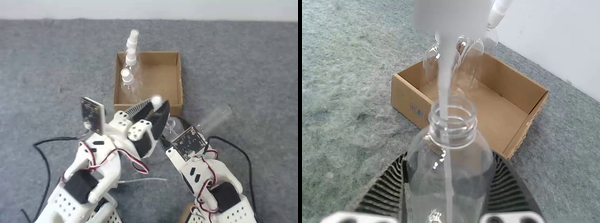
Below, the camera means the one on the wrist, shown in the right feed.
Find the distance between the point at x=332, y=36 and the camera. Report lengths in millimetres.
Around 391 mm
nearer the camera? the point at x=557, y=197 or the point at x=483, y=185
The point at x=483, y=185
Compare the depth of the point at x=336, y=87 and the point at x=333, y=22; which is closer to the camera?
The point at x=336, y=87
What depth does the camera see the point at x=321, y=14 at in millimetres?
Around 427 mm
